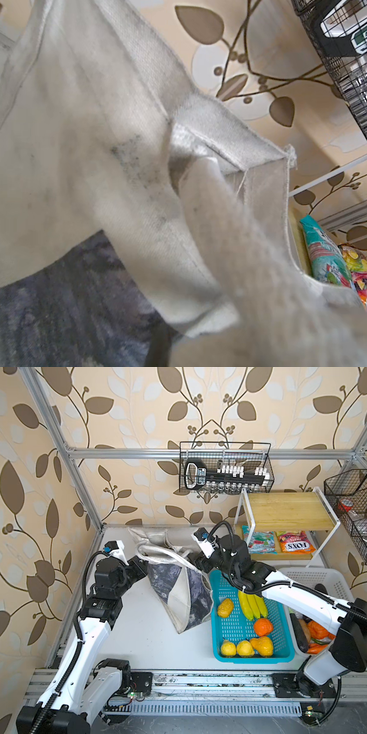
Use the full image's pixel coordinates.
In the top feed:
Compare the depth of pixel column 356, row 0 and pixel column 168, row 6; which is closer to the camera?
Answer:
Between pixel column 356, row 0 and pixel column 168, row 6, the one that comes first in depth is pixel column 356, row 0.
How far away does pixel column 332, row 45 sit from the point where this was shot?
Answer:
The image puts pixel column 332, row 45 at a depth of 320 millimetres.
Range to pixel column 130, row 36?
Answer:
Pixel column 130, row 36 appears at a camera distance of 117 millimetres.
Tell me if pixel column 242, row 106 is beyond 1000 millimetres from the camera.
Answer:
no
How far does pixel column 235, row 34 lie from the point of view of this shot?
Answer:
In camera coordinates, pixel column 235, row 34 has a depth of 468 millimetres.
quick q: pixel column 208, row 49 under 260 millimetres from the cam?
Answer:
no
